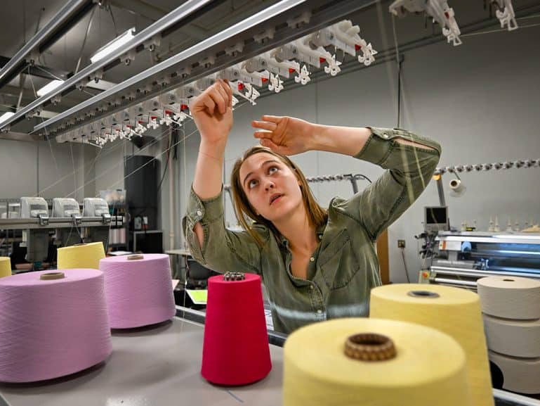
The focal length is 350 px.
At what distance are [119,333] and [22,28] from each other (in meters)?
4.66

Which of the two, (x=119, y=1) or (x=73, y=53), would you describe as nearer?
(x=119, y=1)

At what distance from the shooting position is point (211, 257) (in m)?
0.96

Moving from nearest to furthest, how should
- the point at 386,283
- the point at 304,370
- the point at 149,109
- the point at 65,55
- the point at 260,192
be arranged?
the point at 304,370 < the point at 260,192 < the point at 149,109 < the point at 386,283 < the point at 65,55

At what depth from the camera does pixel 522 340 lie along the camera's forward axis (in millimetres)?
1125

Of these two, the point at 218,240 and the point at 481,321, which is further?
the point at 218,240

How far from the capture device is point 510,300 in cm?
113

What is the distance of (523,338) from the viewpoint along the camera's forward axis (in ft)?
3.69

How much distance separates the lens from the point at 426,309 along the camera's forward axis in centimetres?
40

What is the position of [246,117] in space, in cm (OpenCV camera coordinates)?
(-32, -119, 493)

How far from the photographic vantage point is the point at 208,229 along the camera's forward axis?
0.91 meters

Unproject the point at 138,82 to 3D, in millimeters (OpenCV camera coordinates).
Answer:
(-426, -390, 1141)

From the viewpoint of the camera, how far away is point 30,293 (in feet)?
2.33

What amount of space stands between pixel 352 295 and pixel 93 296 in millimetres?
664

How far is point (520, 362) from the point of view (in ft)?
3.55

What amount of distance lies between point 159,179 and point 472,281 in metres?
5.37

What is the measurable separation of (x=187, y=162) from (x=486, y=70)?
4164mm

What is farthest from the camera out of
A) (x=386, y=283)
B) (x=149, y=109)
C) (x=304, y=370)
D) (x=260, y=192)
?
(x=386, y=283)

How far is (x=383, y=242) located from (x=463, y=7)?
2.31m

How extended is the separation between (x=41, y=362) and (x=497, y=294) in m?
1.27

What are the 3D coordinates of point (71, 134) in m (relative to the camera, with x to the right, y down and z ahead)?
(-0.96, -0.33, 1.70)

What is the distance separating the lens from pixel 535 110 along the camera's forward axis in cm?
296

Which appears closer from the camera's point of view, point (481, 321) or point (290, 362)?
point (290, 362)
